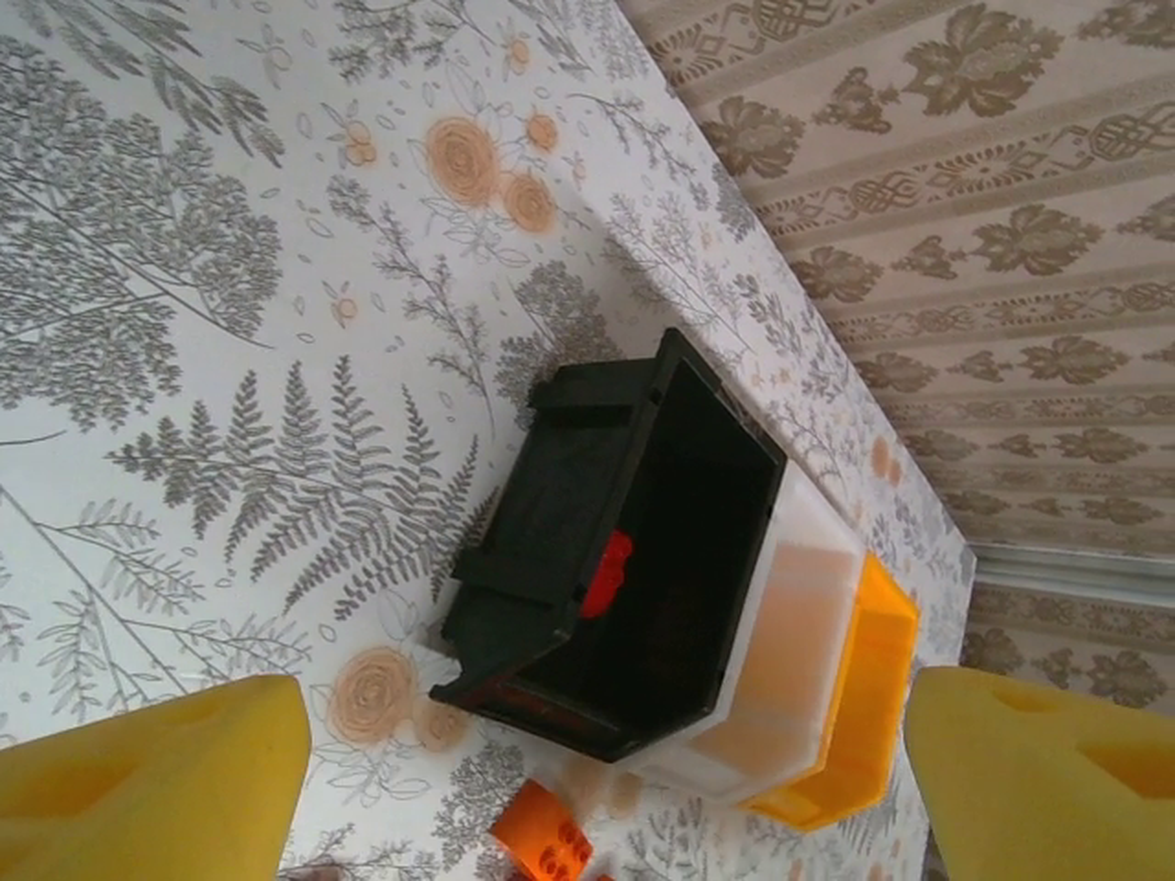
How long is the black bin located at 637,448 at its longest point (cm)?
19.1
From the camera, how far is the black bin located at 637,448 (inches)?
11.6
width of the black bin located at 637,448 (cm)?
13.0
